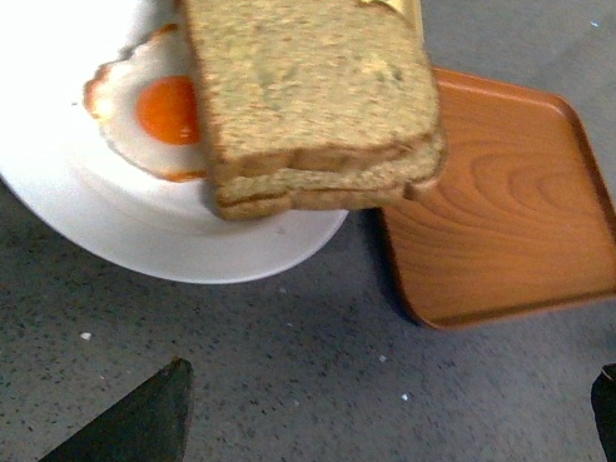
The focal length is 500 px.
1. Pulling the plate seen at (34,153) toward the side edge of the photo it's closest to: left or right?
left
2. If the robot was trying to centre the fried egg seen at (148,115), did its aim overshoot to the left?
no
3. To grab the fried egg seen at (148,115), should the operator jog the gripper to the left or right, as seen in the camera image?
left
